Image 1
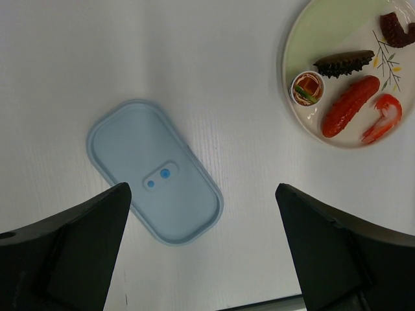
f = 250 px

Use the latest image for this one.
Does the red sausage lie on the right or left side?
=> right
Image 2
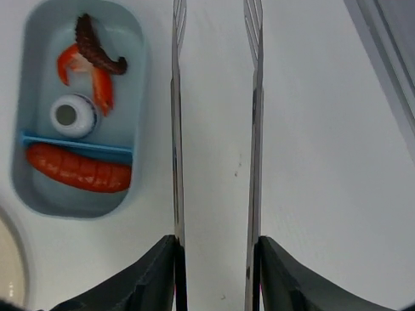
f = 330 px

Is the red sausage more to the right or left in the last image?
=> left
